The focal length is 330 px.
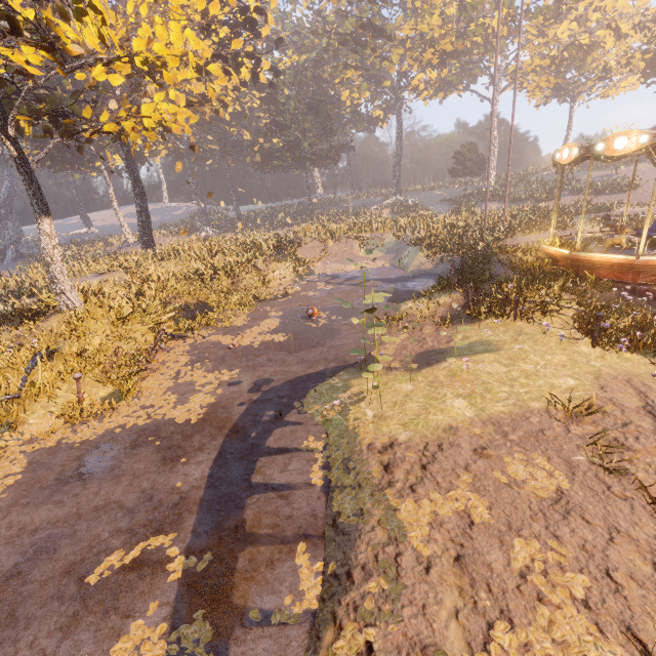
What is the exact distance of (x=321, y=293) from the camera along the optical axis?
57.6 ft

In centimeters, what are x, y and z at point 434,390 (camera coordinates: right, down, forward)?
(235, 137, 727)

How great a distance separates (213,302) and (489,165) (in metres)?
17.6

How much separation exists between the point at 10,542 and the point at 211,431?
336 centimetres

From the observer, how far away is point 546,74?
37812mm

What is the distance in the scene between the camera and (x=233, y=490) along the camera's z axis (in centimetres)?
562

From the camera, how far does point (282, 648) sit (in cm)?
353

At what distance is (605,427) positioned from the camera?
17.9 ft

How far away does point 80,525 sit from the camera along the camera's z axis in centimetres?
526

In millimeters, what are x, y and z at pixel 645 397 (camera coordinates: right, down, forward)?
(5898, 1286, 6098)

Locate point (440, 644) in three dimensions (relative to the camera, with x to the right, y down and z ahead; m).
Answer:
(1.05, 2.96, 3.07)

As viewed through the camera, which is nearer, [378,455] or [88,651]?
[88,651]

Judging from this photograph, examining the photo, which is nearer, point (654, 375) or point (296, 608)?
point (296, 608)

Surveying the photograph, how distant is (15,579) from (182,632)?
9.08 ft

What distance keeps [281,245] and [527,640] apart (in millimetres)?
23514

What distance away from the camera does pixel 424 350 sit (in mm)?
9562

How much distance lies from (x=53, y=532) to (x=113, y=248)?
2055 inches

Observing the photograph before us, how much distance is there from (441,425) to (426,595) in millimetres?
2914

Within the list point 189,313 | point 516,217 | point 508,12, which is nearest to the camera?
point 189,313

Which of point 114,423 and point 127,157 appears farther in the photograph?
point 127,157

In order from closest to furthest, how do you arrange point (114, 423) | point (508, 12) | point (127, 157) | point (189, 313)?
point (114, 423) < point (189, 313) < point (127, 157) < point (508, 12)

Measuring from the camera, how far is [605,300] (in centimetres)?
1066

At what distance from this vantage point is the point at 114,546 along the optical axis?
4.84m
